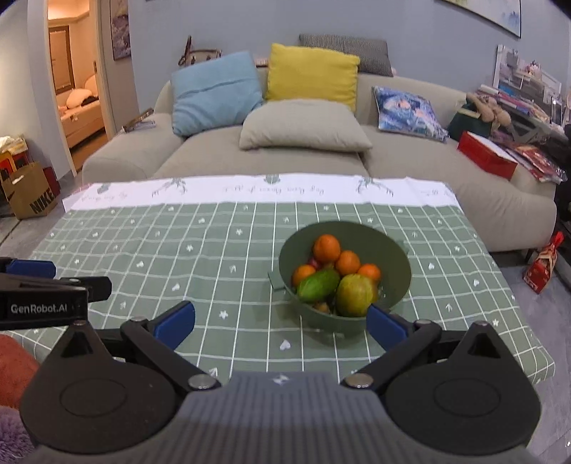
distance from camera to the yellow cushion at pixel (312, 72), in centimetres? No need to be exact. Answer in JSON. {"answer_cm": 107}
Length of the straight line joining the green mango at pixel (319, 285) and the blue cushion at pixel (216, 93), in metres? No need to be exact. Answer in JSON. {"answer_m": 1.11}
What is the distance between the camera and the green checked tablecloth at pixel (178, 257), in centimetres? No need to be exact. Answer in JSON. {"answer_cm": 49}
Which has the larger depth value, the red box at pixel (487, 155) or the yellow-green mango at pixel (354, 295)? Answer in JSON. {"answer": "red box"}
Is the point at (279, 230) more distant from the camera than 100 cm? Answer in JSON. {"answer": false}
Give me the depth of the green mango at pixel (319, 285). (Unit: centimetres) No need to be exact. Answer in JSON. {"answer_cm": 32}
